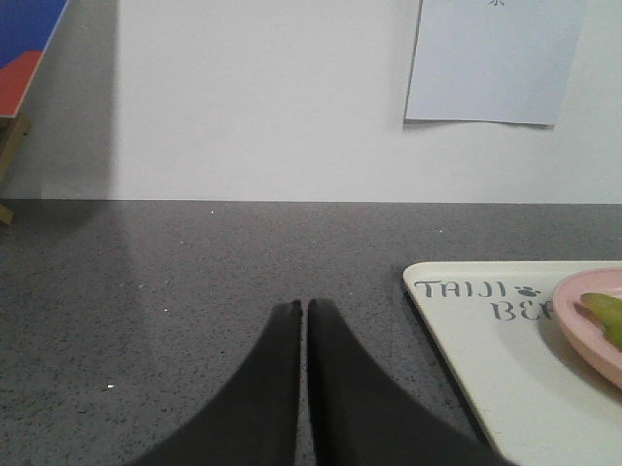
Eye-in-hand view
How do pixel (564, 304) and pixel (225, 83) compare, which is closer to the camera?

Pixel (564, 304).

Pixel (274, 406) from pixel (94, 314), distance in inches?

About 13.8 inches.

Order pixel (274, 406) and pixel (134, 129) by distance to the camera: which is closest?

Pixel (274, 406).

